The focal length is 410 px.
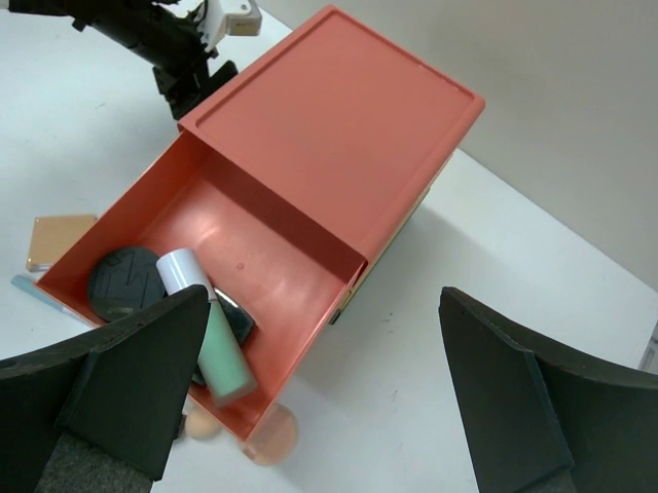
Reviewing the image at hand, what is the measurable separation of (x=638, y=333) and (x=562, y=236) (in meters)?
0.160

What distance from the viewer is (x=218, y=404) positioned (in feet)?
0.912

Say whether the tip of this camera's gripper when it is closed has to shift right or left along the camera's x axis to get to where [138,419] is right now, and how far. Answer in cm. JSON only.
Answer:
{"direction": "left", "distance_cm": 4.3}

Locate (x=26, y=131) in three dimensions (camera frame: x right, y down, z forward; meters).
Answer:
(-0.420, -0.150, 0.537)

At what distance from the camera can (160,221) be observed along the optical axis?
0.355 m

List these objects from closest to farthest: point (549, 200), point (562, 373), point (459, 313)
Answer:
point (562, 373) → point (459, 313) → point (549, 200)

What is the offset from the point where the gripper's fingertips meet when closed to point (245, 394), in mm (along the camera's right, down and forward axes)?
(-60, 89, 137)

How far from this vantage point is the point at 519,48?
0.457 meters

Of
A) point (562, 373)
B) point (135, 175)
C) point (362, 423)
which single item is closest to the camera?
point (562, 373)

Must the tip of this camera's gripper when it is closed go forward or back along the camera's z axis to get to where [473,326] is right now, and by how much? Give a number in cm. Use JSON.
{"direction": "back", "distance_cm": 3.8}

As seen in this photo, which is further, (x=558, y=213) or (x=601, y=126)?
(x=558, y=213)

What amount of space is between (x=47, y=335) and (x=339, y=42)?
0.437 metres

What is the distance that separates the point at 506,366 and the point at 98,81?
686 mm

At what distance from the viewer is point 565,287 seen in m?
0.554

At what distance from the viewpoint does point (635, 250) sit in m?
0.546

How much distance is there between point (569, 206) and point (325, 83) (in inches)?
16.20

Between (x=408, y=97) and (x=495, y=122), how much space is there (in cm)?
24.8

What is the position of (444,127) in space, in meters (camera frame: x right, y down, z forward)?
(0.093, -0.101, 0.350)

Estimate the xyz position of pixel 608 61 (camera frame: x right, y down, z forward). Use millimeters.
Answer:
(275, -186, 407)

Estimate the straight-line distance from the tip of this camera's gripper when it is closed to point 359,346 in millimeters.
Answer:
350

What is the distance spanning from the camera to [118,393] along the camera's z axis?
0.090m

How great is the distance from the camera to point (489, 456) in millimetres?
99

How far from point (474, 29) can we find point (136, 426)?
0.528 metres

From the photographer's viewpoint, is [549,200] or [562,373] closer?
[562,373]

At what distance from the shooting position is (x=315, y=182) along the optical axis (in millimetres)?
311

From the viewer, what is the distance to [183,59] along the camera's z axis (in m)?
0.460

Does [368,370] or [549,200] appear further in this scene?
[549,200]
